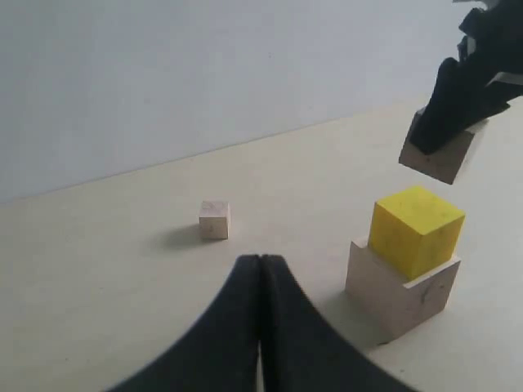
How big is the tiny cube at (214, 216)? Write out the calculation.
Physical span ~ 5.3 cm
Endpoints: (214, 201), (214, 238)
Span in pixels = 238 - 201 = 37 px
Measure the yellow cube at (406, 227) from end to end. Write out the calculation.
Physical span ~ 8.7 cm
Endpoints: (374, 209), (451, 253)
Span in pixels = sqrt((451 - 374)**2 + (253 - 209)**2) = 89 px
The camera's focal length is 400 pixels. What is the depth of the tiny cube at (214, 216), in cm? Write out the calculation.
Distance = focal length * physical span / span in pixels = 400 * 5.3 / 37 = 57.3 cm
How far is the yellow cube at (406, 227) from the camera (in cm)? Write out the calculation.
Distance = focal length * physical span / span in pixels = 400 * 8.7 / 89 = 39.1 cm
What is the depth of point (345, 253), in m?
0.54
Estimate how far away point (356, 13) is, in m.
0.78
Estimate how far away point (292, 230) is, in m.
0.58
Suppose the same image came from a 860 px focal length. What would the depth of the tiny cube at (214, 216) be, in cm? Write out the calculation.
Distance = focal length * physical span / span in pixels = 860 * 5.3 / 37 = 123.2 cm
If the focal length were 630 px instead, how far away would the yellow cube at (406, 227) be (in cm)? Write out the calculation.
Distance = focal length * physical span / span in pixels = 630 * 8.7 / 89 = 61.6 cm
